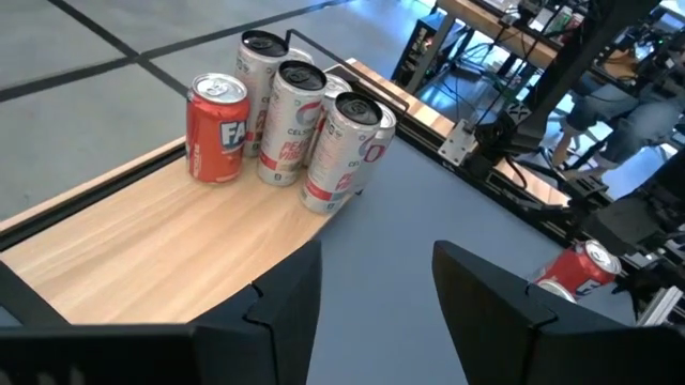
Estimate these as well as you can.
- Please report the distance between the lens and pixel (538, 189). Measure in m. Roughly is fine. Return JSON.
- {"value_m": 0.78}
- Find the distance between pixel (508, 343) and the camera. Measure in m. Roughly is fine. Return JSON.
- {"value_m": 0.07}
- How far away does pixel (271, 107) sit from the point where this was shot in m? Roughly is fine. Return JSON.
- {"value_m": 0.40}
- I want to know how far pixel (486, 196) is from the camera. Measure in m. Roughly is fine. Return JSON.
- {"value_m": 0.71}
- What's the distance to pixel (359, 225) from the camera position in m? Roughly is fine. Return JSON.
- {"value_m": 0.54}
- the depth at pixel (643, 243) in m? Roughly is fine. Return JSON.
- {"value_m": 0.39}
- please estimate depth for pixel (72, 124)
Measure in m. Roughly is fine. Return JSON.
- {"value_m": 1.52}
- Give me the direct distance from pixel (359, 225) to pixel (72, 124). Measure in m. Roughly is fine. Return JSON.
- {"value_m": 1.62}
